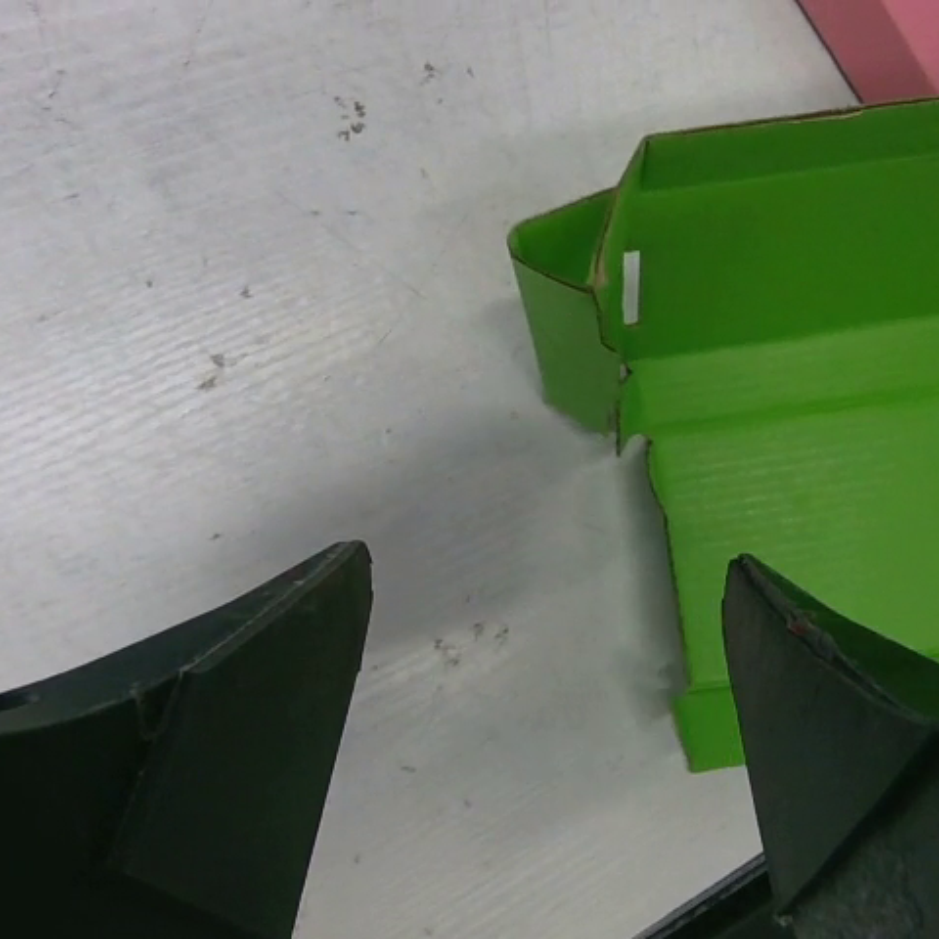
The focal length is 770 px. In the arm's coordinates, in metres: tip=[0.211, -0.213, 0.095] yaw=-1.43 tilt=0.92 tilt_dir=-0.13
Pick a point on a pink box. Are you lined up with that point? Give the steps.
Pink box: pixel (896, 49)
Where the gripper would land, going straight down: (464, 532)
Error right in the picture ≈ 0.131 m
Error up in the picture ≈ 0.152 m
Picture right, in the arm's axes = (cos(yaw), sin(yaw)) = (cos(-1.43), sin(-1.43)) = (0.140, -0.990)
Picture up, in the arm's axes = (-sin(yaw), cos(yaw)) = (0.990, 0.140)
Move = error right × picture right + error up × picture up = 0.131 × (0.140, -0.990) + 0.152 × (0.990, 0.140) = (0.169, -0.108) m
Target = tip + move = (0.211, -0.213) + (0.169, -0.108) = (0.380, -0.321) m
Length of the move = √(0.169² + (-0.108)²) = 0.201 m
Lined up (within 0.02 m)? 0.201 ≥ 0.02, so no
